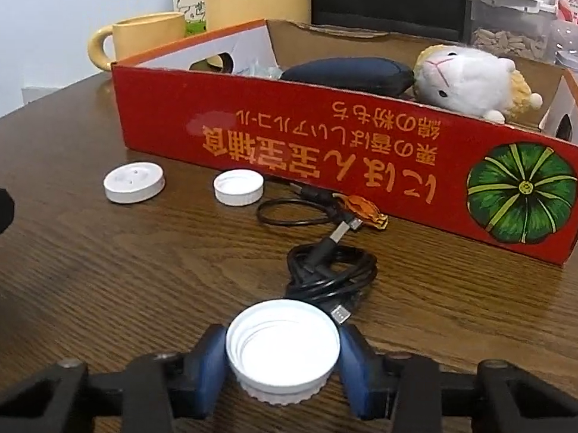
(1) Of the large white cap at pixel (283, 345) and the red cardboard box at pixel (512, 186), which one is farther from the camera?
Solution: red cardboard box
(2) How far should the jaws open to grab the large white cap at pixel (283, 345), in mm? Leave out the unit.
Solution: 31
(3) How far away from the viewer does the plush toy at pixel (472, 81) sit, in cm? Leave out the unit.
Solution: 25.3
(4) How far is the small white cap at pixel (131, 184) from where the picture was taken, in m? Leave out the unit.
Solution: 0.271
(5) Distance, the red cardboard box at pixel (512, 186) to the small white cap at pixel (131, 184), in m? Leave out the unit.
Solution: 0.223
